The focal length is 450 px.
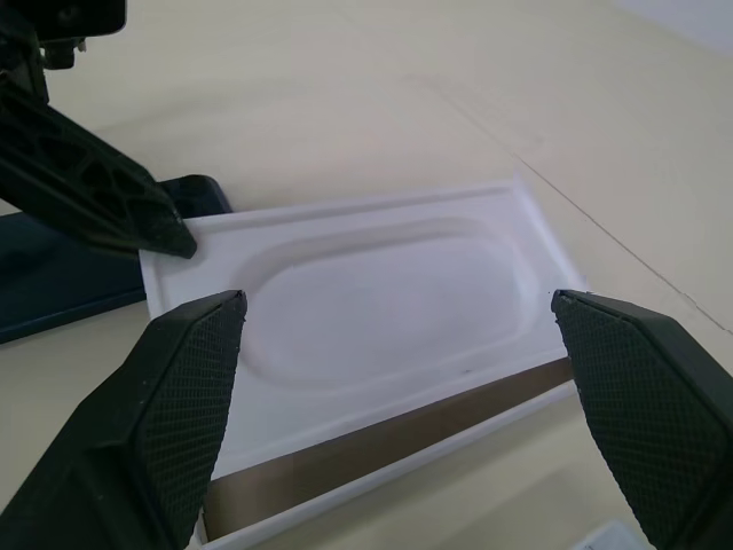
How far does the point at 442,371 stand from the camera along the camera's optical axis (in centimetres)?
16.7

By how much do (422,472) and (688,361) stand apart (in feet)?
0.373

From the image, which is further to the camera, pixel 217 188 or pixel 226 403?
pixel 217 188

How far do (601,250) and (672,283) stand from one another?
4.0 cm

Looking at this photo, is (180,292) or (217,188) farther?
(217,188)

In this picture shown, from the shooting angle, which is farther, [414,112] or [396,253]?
[414,112]

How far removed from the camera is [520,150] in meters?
0.324

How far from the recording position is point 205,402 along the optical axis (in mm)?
76

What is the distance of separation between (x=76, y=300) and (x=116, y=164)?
0.083 m

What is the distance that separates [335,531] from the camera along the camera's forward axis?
14.7 centimetres

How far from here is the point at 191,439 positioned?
6.9cm

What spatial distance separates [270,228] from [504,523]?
133 millimetres

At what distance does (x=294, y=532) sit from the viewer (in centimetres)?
14.6

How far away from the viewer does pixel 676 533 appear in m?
0.062

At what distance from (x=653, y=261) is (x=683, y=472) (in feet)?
0.749

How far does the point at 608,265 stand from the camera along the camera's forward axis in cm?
24.5

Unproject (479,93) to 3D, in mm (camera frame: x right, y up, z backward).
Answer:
(101, 154, -382)

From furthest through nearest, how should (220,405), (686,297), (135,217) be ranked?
(686,297) > (135,217) > (220,405)

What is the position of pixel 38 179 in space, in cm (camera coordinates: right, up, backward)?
(-8.9, 2.6, -12.4)

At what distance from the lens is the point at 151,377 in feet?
0.205

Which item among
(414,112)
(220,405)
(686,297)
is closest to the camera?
(220,405)

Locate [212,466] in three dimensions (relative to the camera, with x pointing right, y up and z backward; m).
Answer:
(-0.026, -0.034, -0.079)
